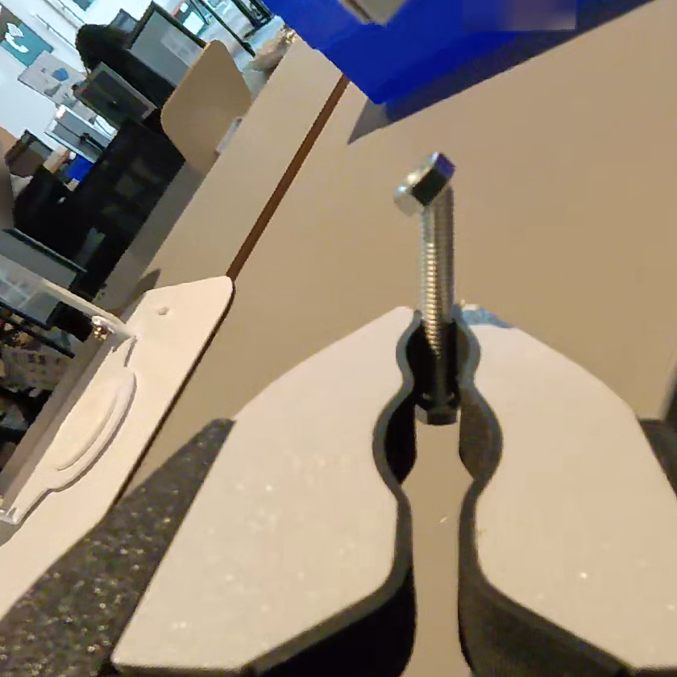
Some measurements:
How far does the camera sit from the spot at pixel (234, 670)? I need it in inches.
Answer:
Looks like 2.5 inches.
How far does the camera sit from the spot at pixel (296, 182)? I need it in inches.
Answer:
Looks like 17.7 inches.
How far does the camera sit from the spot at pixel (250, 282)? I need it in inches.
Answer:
Looks like 16.1 inches.
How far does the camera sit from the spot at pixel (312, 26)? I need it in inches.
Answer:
Looks like 15.0 inches.
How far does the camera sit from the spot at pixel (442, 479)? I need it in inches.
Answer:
Looks like 8.0 inches.
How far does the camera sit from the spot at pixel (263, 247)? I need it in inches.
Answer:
Looks like 16.7 inches.
